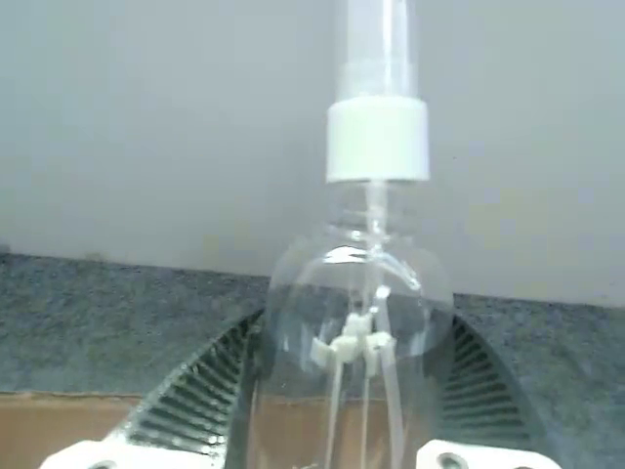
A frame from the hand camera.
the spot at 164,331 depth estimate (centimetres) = 21.3
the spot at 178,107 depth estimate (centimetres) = 21.0
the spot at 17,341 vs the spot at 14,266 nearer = spot at 17,341
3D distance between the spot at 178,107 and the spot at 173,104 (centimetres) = 0.3
